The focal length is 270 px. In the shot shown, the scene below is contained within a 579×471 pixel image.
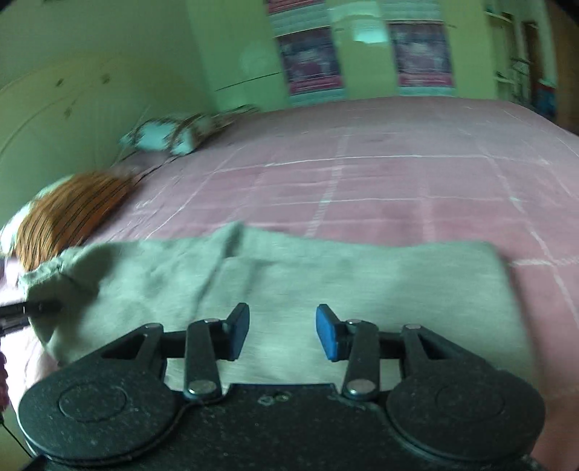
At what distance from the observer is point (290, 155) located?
1.982 ft

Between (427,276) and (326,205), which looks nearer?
(427,276)

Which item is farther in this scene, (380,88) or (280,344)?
(380,88)

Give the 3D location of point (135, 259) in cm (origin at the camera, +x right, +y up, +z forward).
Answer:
(-22.6, -1.8, 36.3)

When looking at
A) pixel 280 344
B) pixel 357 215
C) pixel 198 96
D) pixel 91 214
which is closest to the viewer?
pixel 280 344

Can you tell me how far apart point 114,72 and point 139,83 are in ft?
0.639

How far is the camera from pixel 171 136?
948 millimetres

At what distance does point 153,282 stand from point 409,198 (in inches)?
14.14

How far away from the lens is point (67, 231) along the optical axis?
1.694 ft

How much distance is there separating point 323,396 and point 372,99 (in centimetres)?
135.0

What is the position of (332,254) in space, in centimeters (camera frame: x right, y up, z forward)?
(4.9, -0.7, 27.3)

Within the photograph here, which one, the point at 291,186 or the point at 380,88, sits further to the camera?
the point at 380,88

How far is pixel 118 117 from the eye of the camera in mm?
1087

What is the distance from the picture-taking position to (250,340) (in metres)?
0.208

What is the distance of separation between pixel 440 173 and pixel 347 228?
0.707ft

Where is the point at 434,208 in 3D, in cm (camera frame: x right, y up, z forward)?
(19.5, 5.1, 31.3)

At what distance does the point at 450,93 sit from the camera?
137.9 cm

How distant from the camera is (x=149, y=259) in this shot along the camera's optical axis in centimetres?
35.1

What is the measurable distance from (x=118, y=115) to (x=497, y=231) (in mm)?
1551

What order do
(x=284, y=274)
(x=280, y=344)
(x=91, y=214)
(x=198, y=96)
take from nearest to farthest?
(x=280, y=344) → (x=284, y=274) → (x=91, y=214) → (x=198, y=96)

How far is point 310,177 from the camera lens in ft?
1.570

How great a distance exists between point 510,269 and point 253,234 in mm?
305

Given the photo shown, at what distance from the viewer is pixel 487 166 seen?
370 millimetres
